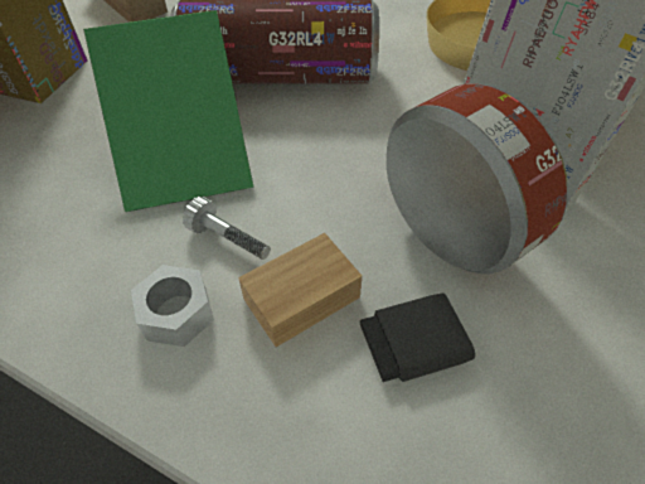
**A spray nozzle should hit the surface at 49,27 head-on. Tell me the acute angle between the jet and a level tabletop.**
Approximately 0 deg.

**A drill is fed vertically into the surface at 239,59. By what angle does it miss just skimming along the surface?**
Approximately 7 deg.

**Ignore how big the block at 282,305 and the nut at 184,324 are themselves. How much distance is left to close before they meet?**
Approximately 1.6cm.

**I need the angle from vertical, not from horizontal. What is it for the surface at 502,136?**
Approximately 71 deg.

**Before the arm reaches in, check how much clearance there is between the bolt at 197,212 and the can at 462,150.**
Approximately 7.0cm.

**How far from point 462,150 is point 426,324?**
Approximately 7.9cm.

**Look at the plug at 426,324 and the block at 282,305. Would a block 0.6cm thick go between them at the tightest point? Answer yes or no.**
Yes.

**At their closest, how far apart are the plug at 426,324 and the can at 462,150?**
Approximately 1.6cm.

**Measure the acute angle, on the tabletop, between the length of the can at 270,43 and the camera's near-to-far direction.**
Approximately 88 deg.

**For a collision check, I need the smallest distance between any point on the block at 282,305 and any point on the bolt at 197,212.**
Approximately 1.1cm.

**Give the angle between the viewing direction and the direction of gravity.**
Approximately 38 deg.

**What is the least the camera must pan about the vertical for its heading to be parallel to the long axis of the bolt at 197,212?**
Approximately 55 deg.

